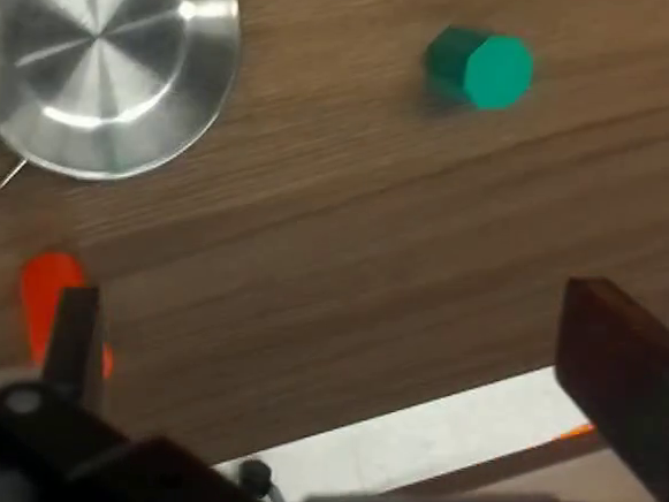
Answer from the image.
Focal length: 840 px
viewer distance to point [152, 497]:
0.09 m
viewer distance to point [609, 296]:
0.16 m
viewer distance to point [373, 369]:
0.54 m
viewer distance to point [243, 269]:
0.48 m
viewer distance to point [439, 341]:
0.55 m
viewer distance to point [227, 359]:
0.50 m
